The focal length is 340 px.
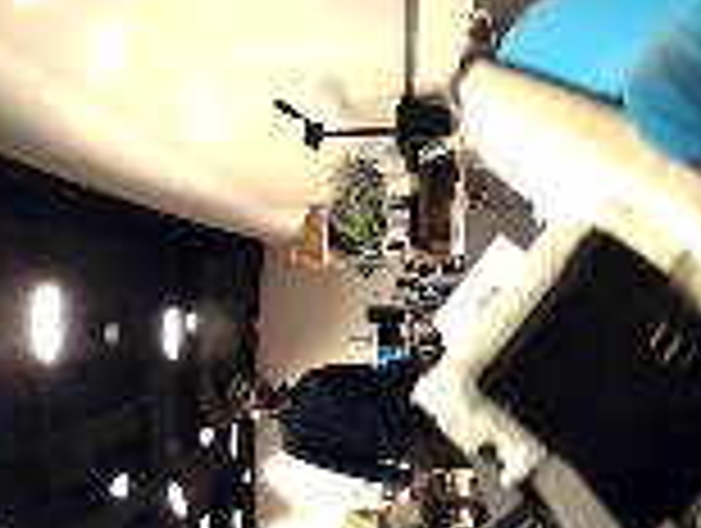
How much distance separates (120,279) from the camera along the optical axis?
3740 mm

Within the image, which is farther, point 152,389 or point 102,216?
point 152,389

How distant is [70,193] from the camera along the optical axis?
298.3cm

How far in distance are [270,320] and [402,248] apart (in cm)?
529.9

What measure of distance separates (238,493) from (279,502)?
2.697 ft

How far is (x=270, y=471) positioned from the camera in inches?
254.66

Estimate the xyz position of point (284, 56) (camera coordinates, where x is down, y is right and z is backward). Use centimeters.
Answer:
(-57.6, -19.6, -86.8)

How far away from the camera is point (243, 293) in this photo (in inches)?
249.19

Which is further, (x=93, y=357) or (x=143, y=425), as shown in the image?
(x=143, y=425)

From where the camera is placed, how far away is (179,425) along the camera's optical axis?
16.084ft

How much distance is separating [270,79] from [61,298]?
3509mm

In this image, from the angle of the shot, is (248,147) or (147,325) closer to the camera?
(248,147)

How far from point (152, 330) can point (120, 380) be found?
77.6 cm

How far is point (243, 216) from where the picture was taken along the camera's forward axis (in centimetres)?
374.4

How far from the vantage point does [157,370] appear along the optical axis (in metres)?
4.32

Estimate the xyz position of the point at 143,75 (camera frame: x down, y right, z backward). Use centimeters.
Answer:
(-61.6, -72.8, -98.4)

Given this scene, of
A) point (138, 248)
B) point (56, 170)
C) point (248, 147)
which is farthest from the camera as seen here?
point (138, 248)

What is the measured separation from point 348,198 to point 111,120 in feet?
3.90

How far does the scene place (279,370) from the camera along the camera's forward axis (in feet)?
21.22

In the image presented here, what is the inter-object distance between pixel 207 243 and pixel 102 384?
2582 mm

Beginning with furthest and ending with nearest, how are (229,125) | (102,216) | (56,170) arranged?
(102,216)
(56,170)
(229,125)

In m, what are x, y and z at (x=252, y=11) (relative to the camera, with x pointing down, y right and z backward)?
(-0.589, -0.246, -0.681)

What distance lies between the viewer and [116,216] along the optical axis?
11.777 feet
